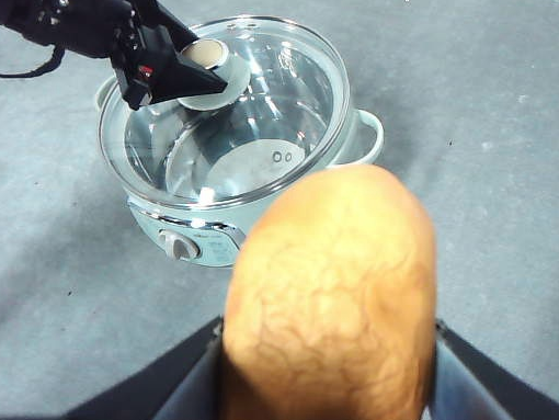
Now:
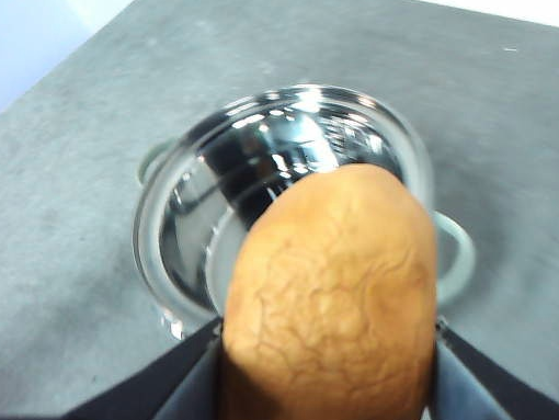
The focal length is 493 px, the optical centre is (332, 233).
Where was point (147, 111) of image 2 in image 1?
[83, 67]
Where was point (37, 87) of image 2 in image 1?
out of view
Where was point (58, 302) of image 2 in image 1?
[22, 237]
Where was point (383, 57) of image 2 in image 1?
[300, 10]
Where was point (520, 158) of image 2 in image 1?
[419, 84]
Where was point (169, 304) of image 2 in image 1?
[146, 195]
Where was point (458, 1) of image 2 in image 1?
out of view
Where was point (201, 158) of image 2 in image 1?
hidden
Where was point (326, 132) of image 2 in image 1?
[261, 58]
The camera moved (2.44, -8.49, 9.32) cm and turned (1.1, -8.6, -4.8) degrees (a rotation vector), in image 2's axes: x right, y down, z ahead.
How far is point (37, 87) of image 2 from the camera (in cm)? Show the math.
In image 1: out of view, so can't triangulate
Depth by eye ≈ 77.8 cm
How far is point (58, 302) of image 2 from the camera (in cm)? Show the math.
In image 1: (22, 237)
Lens distortion: small
Corrected for the turn = (22, 237) rotated by (-1.1, 8.6, 4.8) degrees = (117, 225)
Disparity in y = 225 − 302 = -77 px
Pixels from centre = 225 − 233 = -8 px
Depth = (focal length × move down − pixels from centre × move ahead) ÷ disparity = (493 × (-8.49) − (-8) × 9.32) ÷ (-77) = (-4185.57 − (-74.56)) ÷ (-77) = -4111.01 ÷ (-77) = 53.4 cm
